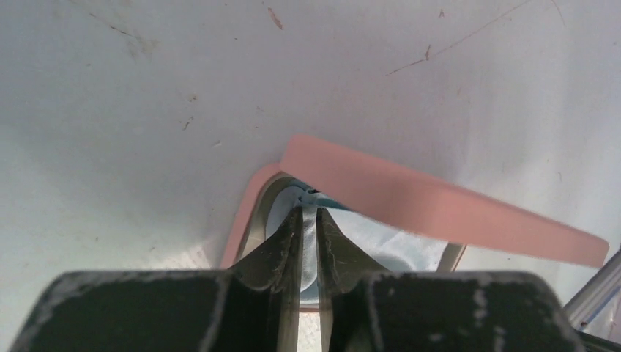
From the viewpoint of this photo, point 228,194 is 0.13m away.
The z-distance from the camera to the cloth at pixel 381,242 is 0.18m.
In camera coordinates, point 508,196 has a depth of 0.26m.
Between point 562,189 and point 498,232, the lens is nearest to point 498,232.
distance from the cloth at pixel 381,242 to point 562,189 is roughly 0.24m
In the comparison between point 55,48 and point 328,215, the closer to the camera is point 55,48.
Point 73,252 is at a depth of 0.11m.
